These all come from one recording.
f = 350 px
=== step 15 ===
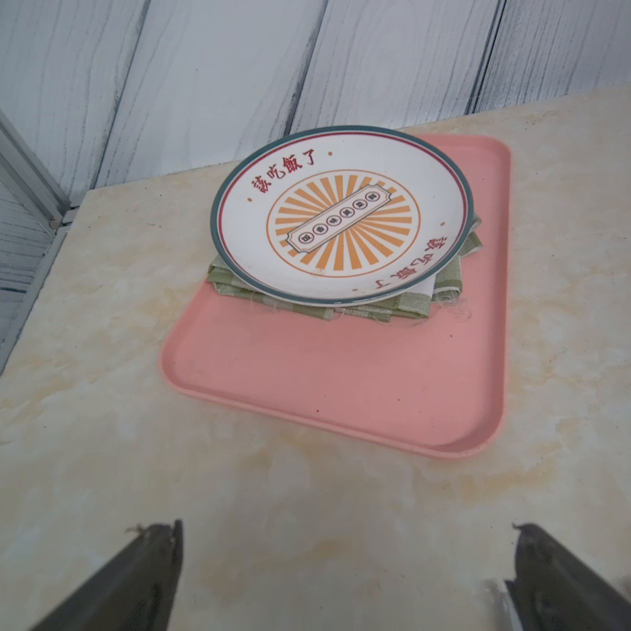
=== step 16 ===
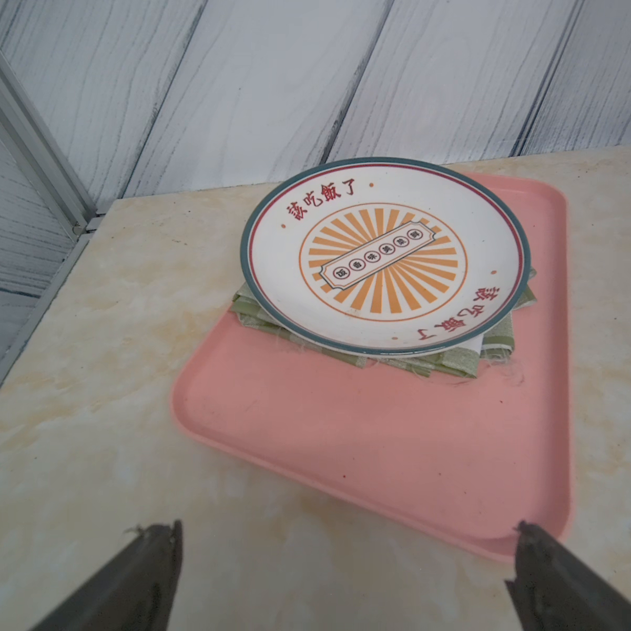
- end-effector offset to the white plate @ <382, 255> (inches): 1.6 to the right, 0.6 up, 7.8 forward
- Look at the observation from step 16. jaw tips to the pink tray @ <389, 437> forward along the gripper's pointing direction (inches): 3.4
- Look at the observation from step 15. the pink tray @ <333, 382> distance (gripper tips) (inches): 5.0
